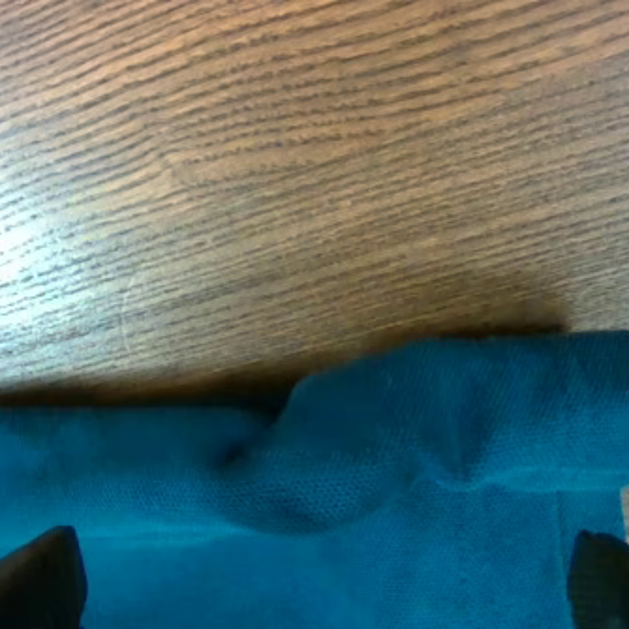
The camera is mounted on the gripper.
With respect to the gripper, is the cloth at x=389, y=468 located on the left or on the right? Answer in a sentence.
With the gripper as reference, the cloth at x=389, y=468 sits to the right.
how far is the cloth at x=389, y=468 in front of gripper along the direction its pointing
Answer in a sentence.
The cloth at x=389, y=468 lies ahead of the gripper tips, along the gripper axis, by 3.5 cm.
